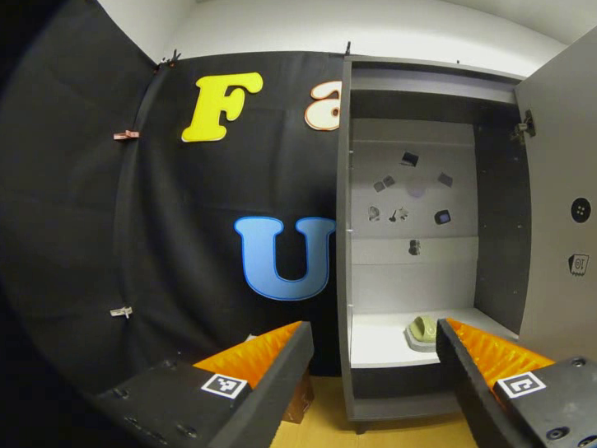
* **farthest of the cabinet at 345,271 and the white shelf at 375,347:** white shelf
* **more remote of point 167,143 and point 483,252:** point 167,143
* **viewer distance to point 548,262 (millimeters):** 288
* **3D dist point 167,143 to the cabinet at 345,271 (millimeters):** 815
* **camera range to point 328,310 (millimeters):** 803
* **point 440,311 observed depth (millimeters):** 630
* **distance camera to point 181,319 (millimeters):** 825
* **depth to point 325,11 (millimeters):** 826
